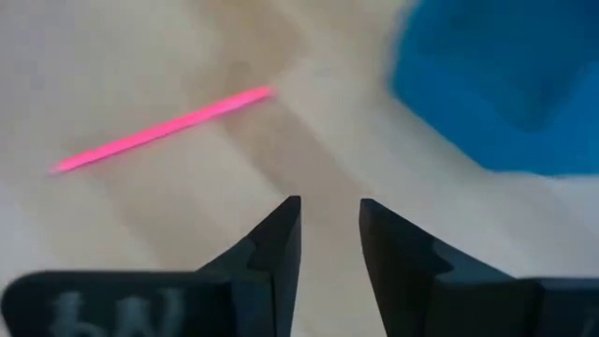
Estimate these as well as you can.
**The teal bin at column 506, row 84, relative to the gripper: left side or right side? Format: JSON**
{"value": "right"}

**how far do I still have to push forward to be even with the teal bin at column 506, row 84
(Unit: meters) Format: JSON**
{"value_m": 0.136}

